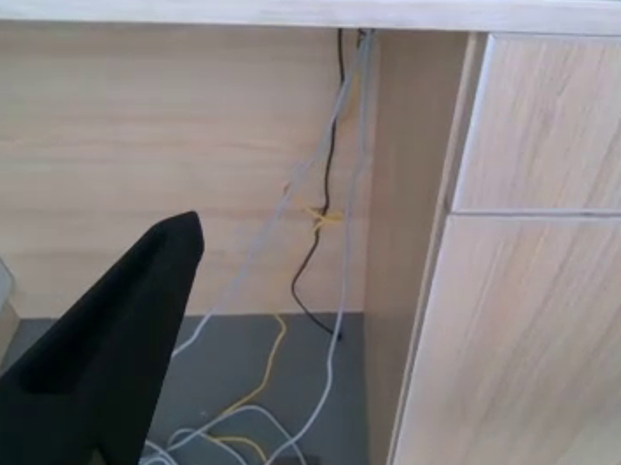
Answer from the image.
Query: What depth does the camera see the spot at column 202, row 451 at?
Result: 1073mm.
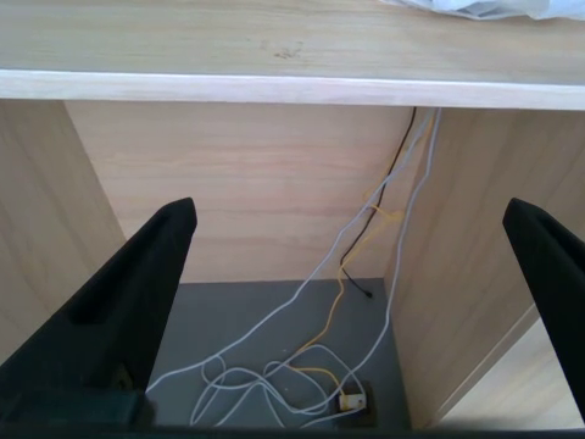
Query: What depth does the camera see the spot at column 198, row 299 at?
Result: 1196mm.
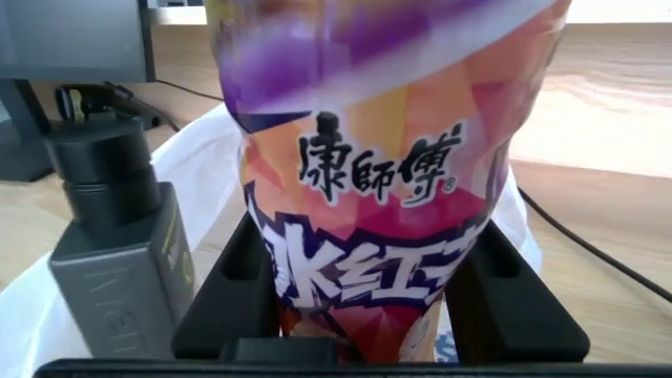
Query: What depth does the camera see the spot at column 639, row 236 at?
Result: 286mm.
